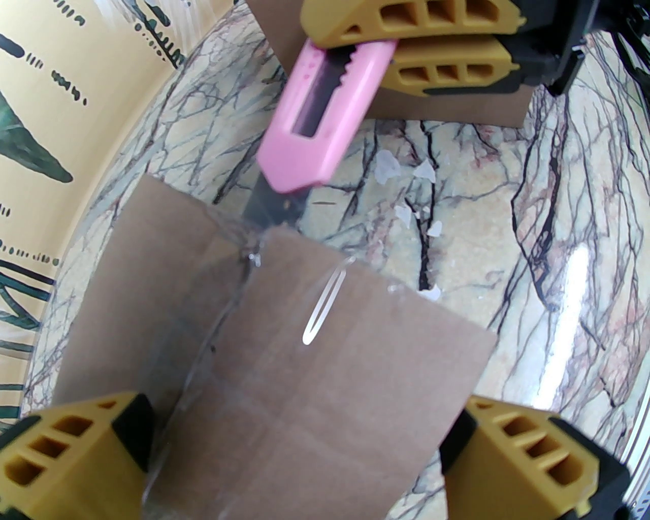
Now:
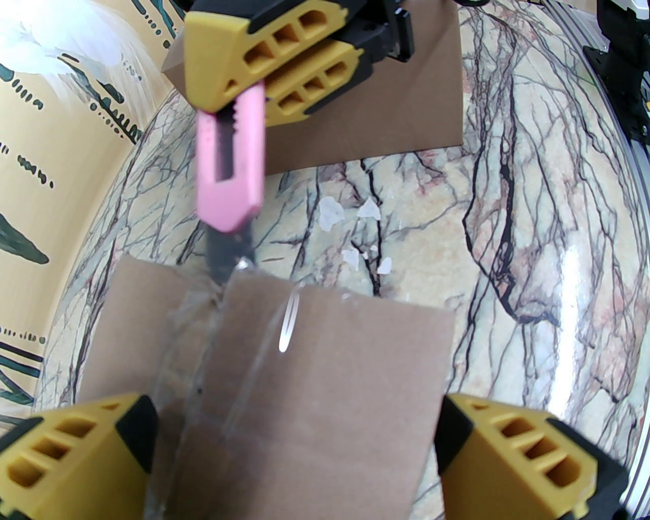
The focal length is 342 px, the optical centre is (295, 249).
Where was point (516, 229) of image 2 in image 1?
[557, 221]
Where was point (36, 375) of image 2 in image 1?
[46, 298]
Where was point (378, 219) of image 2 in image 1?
[433, 182]
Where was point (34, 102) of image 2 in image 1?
[76, 18]
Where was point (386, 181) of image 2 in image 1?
[444, 147]
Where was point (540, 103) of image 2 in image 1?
[592, 109]
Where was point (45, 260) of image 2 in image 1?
[69, 178]
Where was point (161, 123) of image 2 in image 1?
[208, 50]
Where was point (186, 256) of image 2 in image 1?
[229, 187]
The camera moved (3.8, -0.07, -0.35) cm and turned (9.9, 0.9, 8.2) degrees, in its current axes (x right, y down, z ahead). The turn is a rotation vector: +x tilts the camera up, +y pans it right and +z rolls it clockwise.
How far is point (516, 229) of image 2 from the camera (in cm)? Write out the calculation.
Match in image 1: (557, 221)
Lens distortion: too large to triangulate
Depth by eye ≈ 23.4 cm
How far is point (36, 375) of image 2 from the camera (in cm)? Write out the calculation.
Match in image 1: (46, 298)
Lens distortion: too large to triangulate
Depth by eye ≈ 38.6 cm
